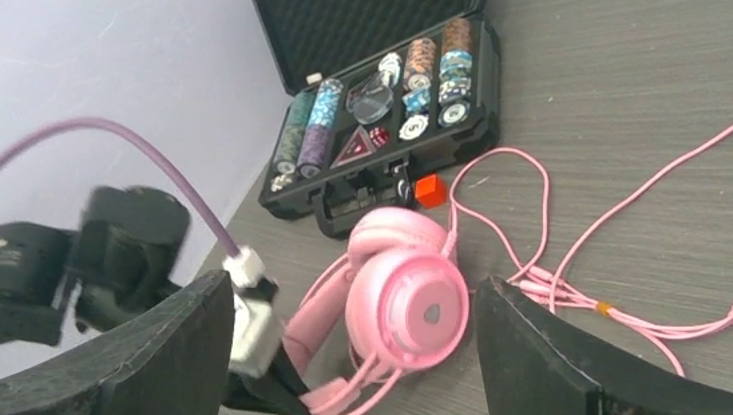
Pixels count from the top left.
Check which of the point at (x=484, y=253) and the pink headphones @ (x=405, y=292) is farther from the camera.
the point at (x=484, y=253)
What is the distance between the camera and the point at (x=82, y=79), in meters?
0.817 m
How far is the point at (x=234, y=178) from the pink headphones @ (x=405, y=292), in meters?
0.618 m
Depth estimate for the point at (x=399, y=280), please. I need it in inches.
17.9 in
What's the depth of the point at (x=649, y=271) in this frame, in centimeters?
46.3 cm
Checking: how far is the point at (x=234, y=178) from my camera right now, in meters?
1.000 m
